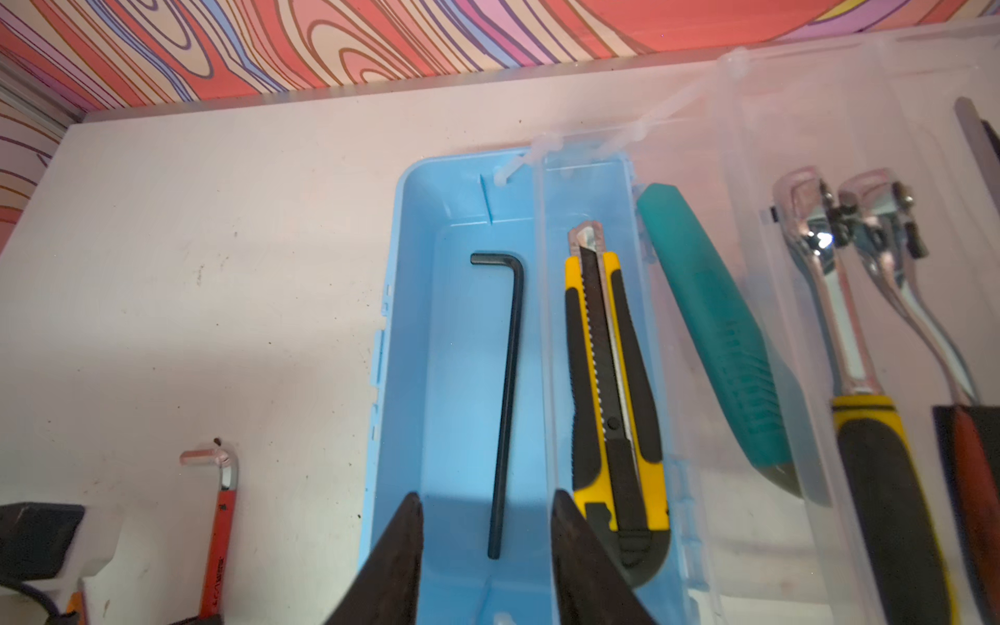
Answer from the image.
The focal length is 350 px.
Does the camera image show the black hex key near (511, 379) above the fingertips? yes
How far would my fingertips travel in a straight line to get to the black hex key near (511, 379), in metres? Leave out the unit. 0.164
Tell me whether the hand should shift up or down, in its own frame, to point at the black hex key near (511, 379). down
